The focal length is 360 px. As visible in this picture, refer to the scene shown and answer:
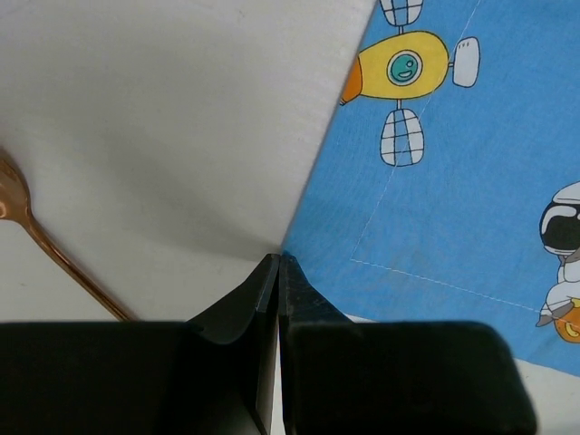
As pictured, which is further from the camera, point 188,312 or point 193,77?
point 188,312

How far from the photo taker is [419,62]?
11.8 cm

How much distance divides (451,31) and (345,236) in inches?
3.20

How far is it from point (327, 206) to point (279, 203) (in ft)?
0.063

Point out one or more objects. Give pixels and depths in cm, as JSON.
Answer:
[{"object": "copper spoon", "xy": [54, 254], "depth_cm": 15.4}, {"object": "mat", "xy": [453, 181], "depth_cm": 13.6}]

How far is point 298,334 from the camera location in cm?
3.3

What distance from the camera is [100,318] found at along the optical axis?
171 millimetres

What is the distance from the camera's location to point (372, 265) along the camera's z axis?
15.3 cm

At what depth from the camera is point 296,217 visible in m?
0.144

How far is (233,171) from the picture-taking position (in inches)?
5.36

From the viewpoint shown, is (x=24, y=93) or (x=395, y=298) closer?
(x=24, y=93)

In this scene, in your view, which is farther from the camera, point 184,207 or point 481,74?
point 184,207

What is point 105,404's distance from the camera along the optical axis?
0.029 meters

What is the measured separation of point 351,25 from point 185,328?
0.368 feet

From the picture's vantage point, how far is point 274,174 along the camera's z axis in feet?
0.447

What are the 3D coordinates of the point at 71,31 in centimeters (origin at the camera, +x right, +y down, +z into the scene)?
(-7.3, -6.3, 11.6)

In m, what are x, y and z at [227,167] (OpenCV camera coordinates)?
(-0.025, -0.021, 0.136)

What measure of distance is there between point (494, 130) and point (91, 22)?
143 millimetres
